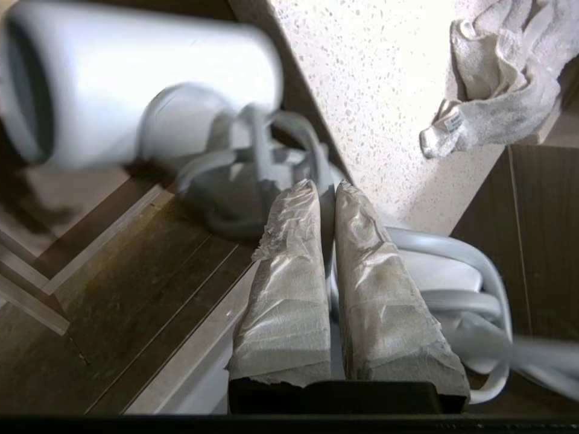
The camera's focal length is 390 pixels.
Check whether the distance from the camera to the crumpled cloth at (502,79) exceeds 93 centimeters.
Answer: no
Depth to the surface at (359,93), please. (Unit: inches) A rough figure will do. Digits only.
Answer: 13
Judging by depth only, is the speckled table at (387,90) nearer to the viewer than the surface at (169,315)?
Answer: yes
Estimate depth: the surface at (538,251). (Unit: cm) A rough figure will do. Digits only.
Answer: 64
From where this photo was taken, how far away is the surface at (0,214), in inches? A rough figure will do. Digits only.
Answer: 28
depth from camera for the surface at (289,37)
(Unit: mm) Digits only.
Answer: 265
